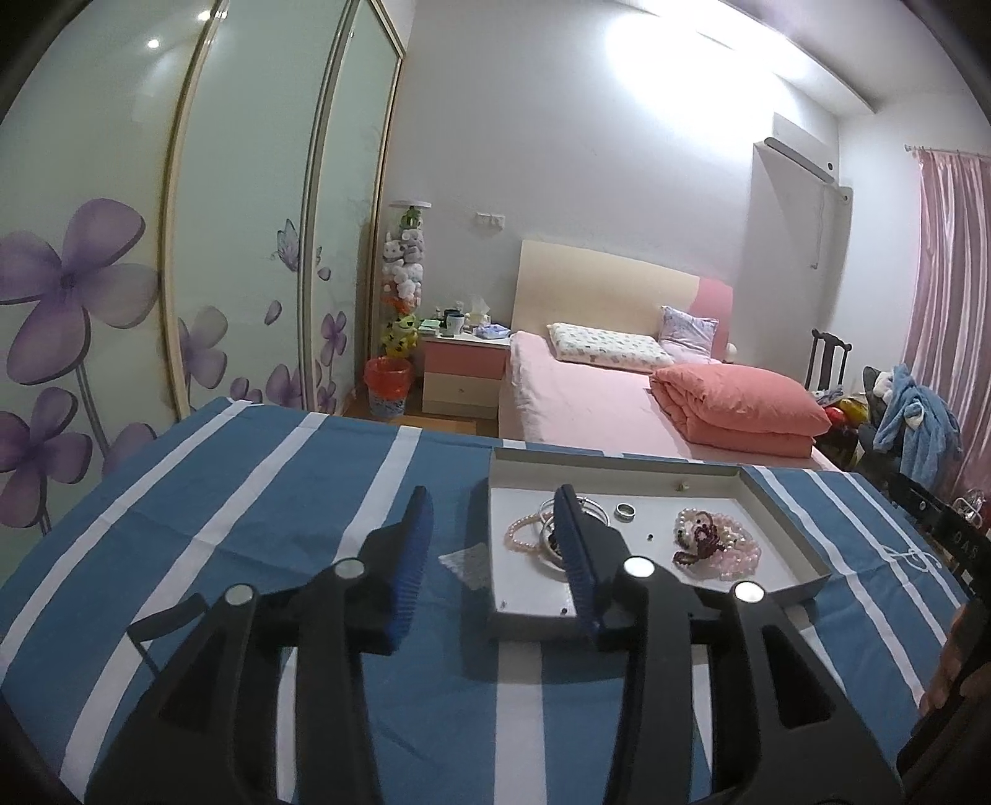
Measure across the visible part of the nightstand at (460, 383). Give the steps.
Real size: about 46.5 cm
Edges: (457, 415), (465, 334)
Apparent size = sqrt((465 - 457)^2 + (415 - 334)^2) = 81 px
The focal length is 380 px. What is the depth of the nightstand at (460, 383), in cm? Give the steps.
Distance = focal length * real size / apparent size = 380 * 46.5 / 81 = 218.1 cm
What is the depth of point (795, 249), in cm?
207.4
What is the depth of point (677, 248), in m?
2.14
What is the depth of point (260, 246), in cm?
100.7
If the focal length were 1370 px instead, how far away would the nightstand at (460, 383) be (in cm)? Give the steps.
Distance = focal length * real size / apparent size = 1370 * 46.5 / 81 = 786.5 cm
